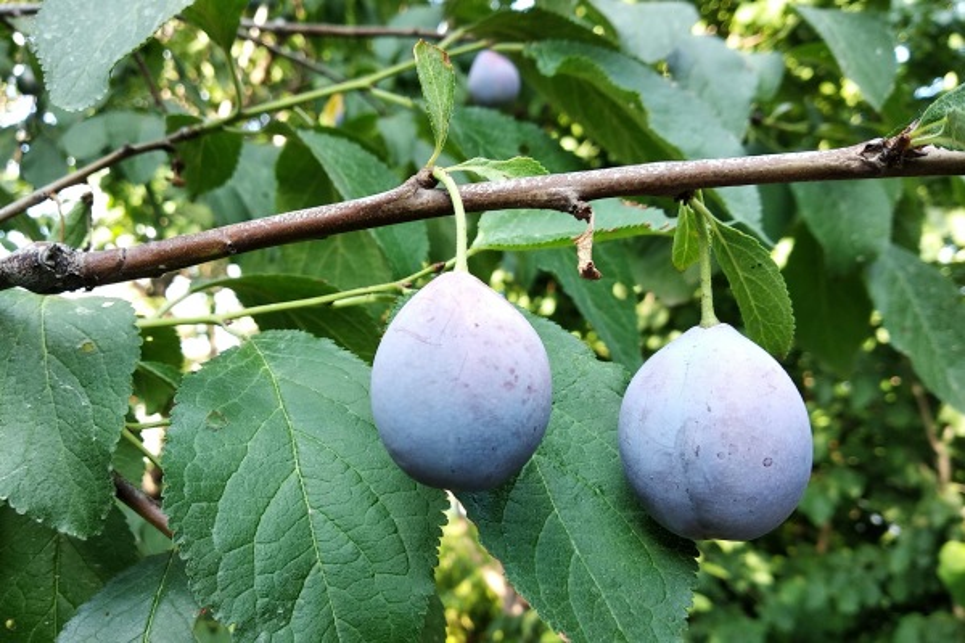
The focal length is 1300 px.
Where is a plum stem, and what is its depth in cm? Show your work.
Pixel: (705, 264)
Edges: (698, 200), (708, 327)
Apparent size = sqrt((708 - 698)^2 + (327 - 200)^2) = 127 px
Actual size ≈ 2.4 cm
Depth = focal length * actual size / apparent size = 1300 * 2.4 / 127 = 24.6 cm
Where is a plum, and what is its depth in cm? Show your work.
Pixel: (460, 386)
Edges: (454, 272), (467, 489)
Apparent size = sqrt((467 - 454)^2 + (489 - 272)^2) = 217 px
Actual size ≈ 3.6 cm
Depth = focal length * actual size / apparent size = 1300 * 3.6 / 217 = 21.6 cm
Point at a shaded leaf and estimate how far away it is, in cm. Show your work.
Pixel: (566, 225)
Edges: (476, 233), (671, 219)
Apparent size = sqrt((671 - 476)^2 + (233 - 219)^2) = 196 px
Actual size ≈ 4.1 cm
Depth = focal length * actual size / apparent size = 1300 * 4.1 / 196 = 27.2 cm
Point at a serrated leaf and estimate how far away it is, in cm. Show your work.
Pixel: (639, 111)
Edges: (526, 47), (758, 195)
Apparent size = sqrt((758 - 526)^2 + (195 - 47)^2) = 275 px
Actual size ≈ 7.5 cm
Depth = focal length * actual size / apparent size = 1300 * 7.5 / 275 = 35.5 cm
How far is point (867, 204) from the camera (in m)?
0.43
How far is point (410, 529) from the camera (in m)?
0.23
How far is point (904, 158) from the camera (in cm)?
22.6
